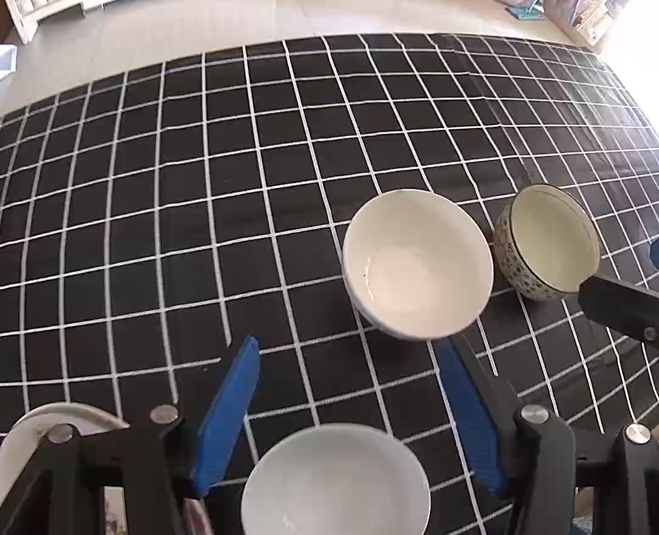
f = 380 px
Q: So how far away from us is the point at x=198, y=116 in this picture in mm?
A: 357 mm
Q: From this vantage point, how far off is the point at x=75, y=71 in mm?
A: 934 mm
Q: Seen from the camera, which is farther off, the point at x=432, y=24 or the point at x=340, y=202?
A: the point at x=432, y=24
Q: Identify the one closer to the camera: the point at x=588, y=83 or the point at x=568, y=227.
A: the point at x=568, y=227
Q: Does the point at x=553, y=36 sit beyond the 3000 mm mark from the camera?
A: no
Q: Give me the direct distance from the point at x=432, y=24 to the point at x=198, y=116. Use mm.
A: 1251 mm
